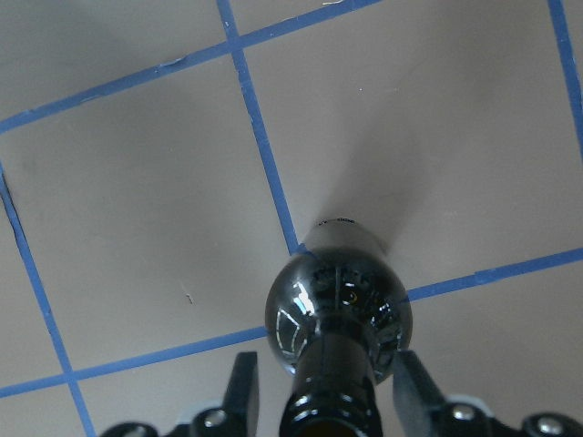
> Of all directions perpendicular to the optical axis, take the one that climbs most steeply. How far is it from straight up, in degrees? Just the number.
80
